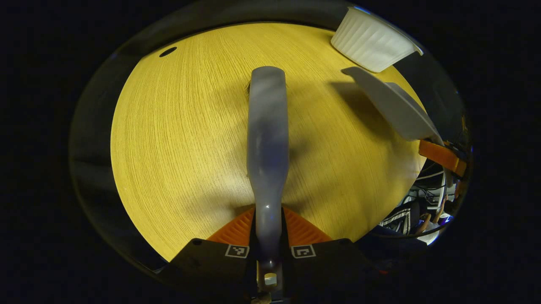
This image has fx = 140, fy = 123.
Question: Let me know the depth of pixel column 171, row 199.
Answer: 12.7 cm

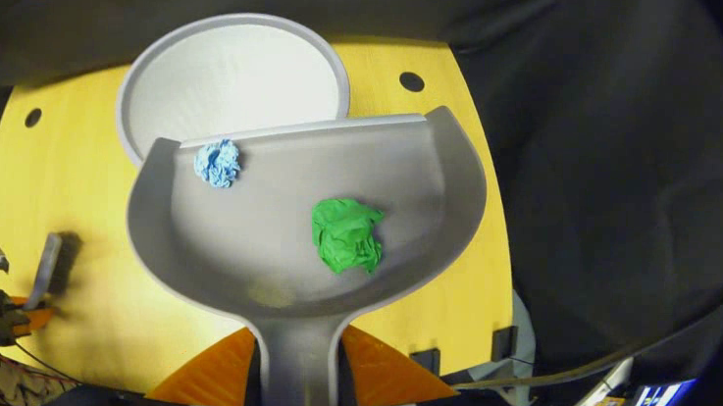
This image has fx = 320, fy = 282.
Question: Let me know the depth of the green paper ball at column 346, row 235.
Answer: 15.4 cm

